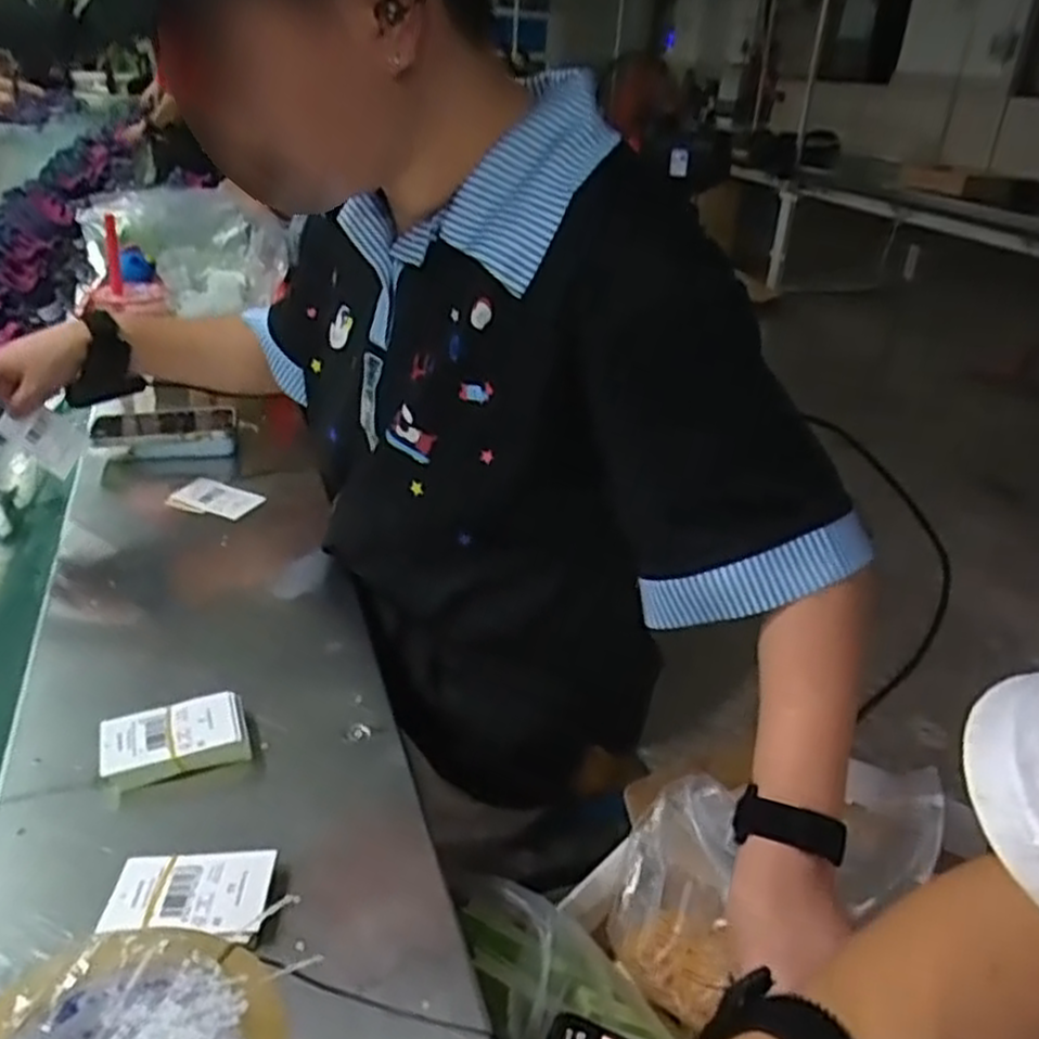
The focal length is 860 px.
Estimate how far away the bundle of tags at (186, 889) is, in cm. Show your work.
Endpoints: (114, 887), (267, 895)
Actual span ≈ 8.1 cm
Apparent span = √((267 - 114)² + (895 - 887)²) = 153 px
Depth = focal length × actual span / apparent span = 860 × 8.1 / 153 = 45.5 cm
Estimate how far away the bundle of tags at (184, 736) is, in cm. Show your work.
Endpoints: (98, 761), (246, 723)
Actual span ≈ 9.6 cm
Apparent span = √((246 - 98)² + (761 - 723)²) = 153 px
Depth = focal length × actual span / apparent span = 860 × 9.6 / 153 = 54.0 cm
